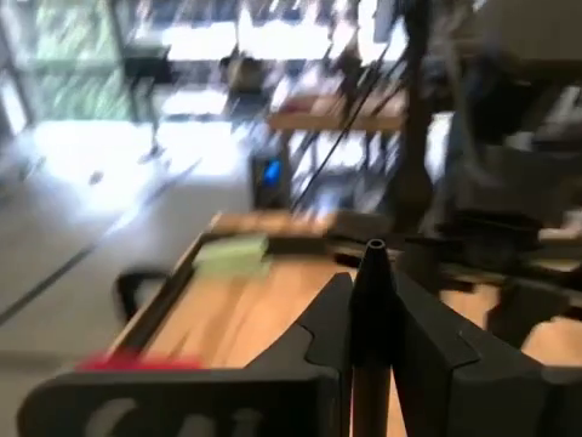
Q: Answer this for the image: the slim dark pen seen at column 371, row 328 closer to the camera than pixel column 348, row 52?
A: yes
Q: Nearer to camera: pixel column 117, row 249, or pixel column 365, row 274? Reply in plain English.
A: Of pixel column 365, row 274 and pixel column 117, row 249, the one nearer the lens is pixel column 365, row 274.
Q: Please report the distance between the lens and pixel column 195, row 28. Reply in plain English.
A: The scene depth at pixel column 195, row 28 is 3.59 meters.
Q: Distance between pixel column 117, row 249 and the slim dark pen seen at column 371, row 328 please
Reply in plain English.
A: The estimated distance from the slim dark pen seen at column 371, row 328 to pixel column 117, row 249 is 2.69 meters.
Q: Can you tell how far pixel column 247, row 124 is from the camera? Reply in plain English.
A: Looking through the camera, pixel column 247, row 124 is about 3.76 meters away.
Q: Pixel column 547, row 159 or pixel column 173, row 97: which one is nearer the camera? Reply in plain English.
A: Between pixel column 547, row 159 and pixel column 173, row 97, the lens is nearest to pixel column 547, row 159.
